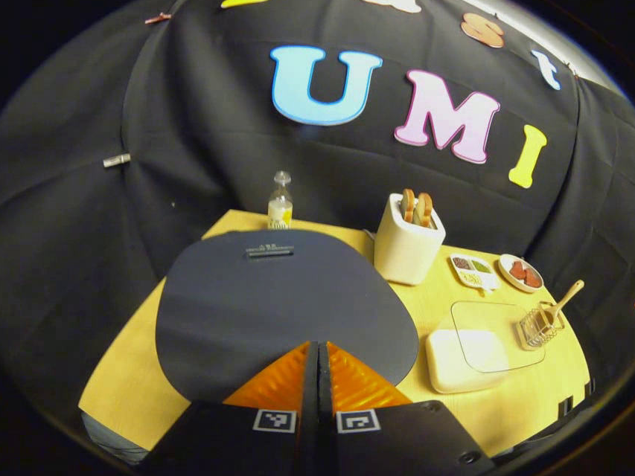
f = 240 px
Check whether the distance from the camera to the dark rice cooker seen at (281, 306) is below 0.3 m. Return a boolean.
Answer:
True
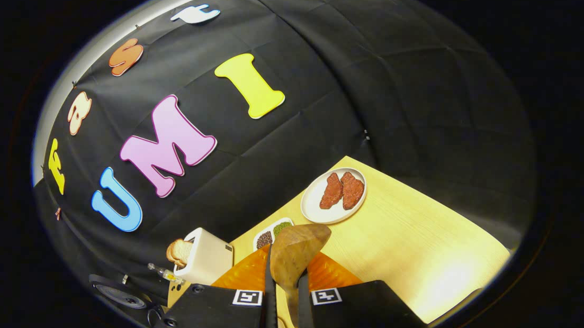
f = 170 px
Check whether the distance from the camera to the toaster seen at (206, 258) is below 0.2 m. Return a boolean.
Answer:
False
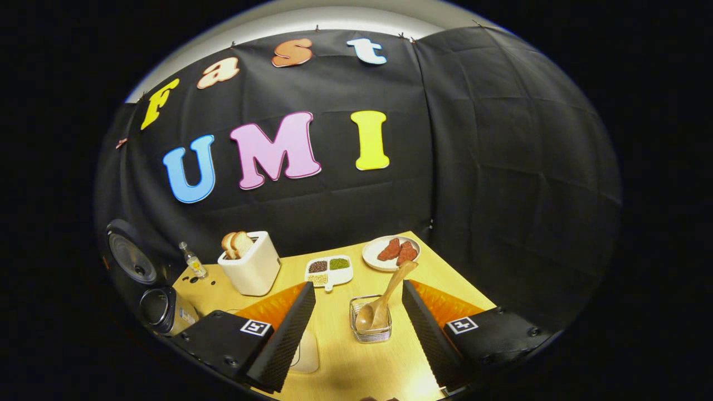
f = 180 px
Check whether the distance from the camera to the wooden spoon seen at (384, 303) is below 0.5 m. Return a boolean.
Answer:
True
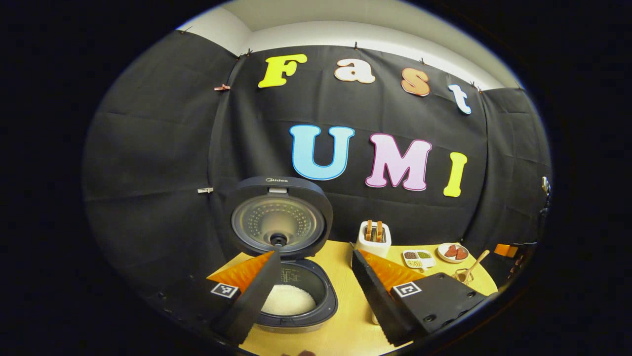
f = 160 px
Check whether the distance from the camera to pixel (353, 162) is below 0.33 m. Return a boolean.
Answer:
False
